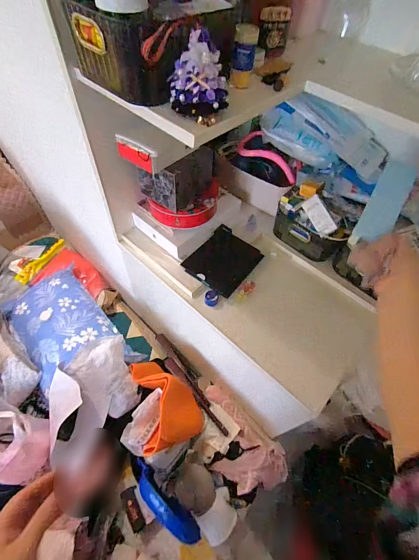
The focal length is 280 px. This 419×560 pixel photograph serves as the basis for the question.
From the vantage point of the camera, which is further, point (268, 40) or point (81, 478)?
point (81, 478)

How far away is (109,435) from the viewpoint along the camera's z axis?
0.852 meters

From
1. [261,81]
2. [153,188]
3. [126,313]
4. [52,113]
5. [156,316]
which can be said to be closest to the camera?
[261,81]

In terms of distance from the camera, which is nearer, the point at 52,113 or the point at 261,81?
the point at 261,81

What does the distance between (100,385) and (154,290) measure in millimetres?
379

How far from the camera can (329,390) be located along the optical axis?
621 mm

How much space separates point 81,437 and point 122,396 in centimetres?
15.5

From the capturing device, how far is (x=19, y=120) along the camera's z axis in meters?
1.291

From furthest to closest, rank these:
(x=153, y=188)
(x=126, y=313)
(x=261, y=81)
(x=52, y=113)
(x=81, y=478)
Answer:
(x=52, y=113) → (x=126, y=313) → (x=81, y=478) → (x=153, y=188) → (x=261, y=81)

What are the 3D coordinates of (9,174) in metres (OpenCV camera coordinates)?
(-0.865, -0.456, 1.213)

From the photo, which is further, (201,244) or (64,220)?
(64,220)

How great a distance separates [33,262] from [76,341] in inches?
19.16

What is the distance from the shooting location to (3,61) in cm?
118.2

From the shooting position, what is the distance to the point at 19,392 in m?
0.903

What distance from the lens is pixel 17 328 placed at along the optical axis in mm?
980

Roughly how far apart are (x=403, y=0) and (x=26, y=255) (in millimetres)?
1534

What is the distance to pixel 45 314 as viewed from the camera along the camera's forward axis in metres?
0.994

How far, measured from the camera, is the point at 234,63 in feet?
1.509

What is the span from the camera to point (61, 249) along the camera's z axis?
1287 millimetres

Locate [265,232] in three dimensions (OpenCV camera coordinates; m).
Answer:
(0.171, -0.144, 0.859)

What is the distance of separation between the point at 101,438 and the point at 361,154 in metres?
1.068

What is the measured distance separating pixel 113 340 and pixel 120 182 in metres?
0.485

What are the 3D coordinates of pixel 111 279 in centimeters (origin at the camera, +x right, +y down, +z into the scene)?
(-44.4, -0.1, 127.5)
